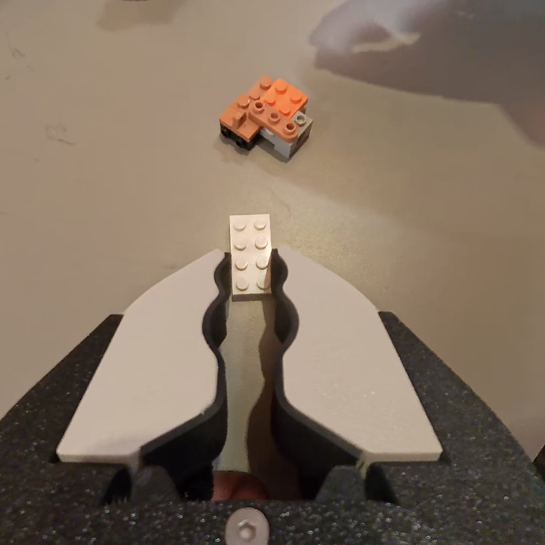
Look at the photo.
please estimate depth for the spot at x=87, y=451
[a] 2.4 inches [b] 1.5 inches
a
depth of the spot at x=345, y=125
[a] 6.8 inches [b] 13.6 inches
a
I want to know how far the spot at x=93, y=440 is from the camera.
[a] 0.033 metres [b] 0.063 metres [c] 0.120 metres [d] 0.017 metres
b
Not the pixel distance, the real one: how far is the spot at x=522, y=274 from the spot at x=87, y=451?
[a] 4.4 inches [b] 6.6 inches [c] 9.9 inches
b
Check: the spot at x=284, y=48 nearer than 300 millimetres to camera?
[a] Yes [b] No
a
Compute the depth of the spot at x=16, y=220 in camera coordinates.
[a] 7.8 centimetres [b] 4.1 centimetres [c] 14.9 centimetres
c
